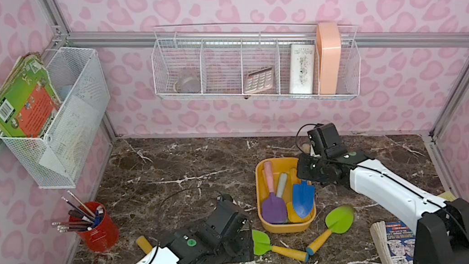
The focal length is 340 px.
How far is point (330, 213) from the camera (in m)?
1.01
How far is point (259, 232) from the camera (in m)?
0.98
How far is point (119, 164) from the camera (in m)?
1.16
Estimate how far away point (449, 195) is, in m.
1.07
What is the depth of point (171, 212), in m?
1.03
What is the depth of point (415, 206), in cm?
54.8
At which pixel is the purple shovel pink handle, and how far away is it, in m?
(274, 210), 1.016 m
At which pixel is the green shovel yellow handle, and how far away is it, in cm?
(339, 219), 101.3 cm
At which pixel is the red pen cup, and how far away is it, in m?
(99, 231), 0.885 m
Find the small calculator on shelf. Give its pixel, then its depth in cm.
(261, 79), 96.0 cm
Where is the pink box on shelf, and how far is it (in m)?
(330, 42), 0.828 m
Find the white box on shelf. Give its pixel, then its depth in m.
(302, 56), 0.936 m
